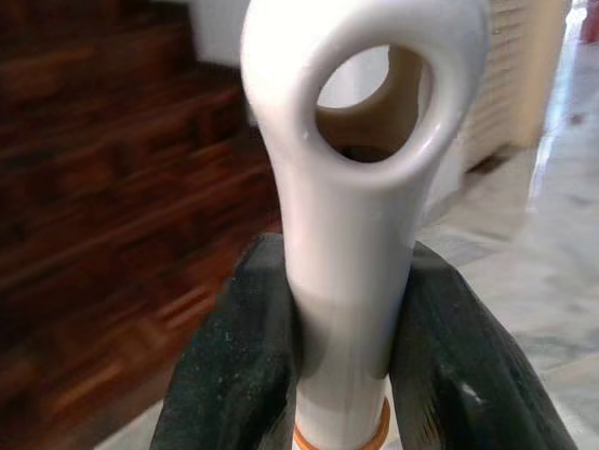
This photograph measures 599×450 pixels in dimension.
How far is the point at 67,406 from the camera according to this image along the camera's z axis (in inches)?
31.43

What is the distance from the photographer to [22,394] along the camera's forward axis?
2.673 feet

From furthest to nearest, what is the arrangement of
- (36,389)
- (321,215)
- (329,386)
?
(36,389) → (329,386) → (321,215)

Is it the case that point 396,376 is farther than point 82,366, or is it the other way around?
point 82,366

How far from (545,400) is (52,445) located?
36.13 inches

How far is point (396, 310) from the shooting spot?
74mm

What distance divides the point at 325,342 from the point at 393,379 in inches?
0.74

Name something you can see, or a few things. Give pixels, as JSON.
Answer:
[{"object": "broom handle", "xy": [357, 182]}]

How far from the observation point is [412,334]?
73mm

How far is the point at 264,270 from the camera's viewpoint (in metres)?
0.075

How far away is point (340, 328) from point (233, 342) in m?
0.019

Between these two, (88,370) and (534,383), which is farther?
(88,370)

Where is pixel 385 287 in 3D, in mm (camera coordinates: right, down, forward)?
(13, 10, 68)

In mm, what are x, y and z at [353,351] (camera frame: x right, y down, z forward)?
(9, 22, 76)

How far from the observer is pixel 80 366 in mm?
848

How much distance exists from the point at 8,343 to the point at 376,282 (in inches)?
40.41

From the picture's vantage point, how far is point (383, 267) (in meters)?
0.065

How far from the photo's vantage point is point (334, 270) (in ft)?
0.214
